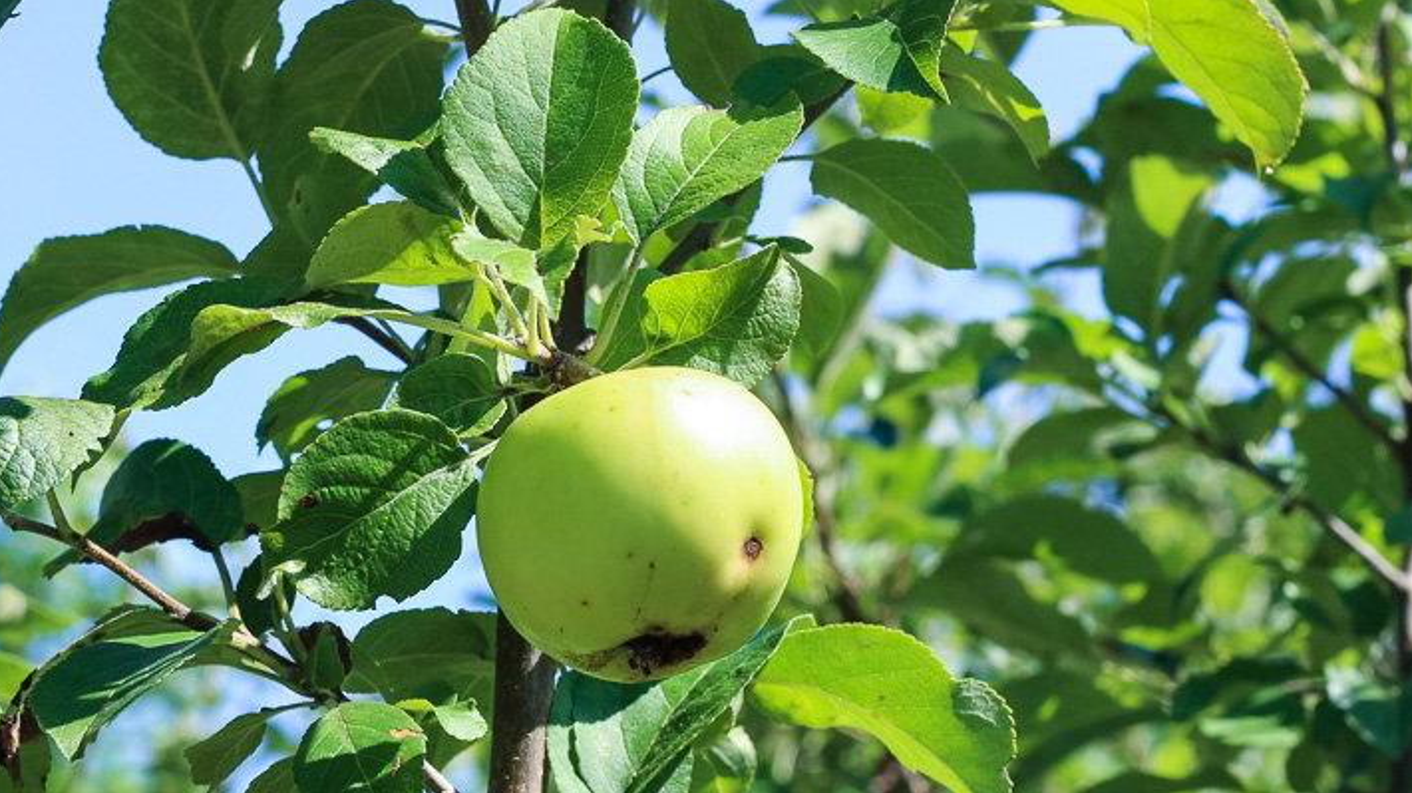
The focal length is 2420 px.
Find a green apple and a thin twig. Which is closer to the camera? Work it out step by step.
Green apple: pixel (641, 521), depth ≈ 45.3 cm
Thin twig: pixel (158, 595), depth ≈ 54.2 cm
Depths: 45.3 < 54.2
Closer to the camera: green apple
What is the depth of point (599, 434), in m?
0.453
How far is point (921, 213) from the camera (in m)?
0.589
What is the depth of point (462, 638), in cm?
57.9
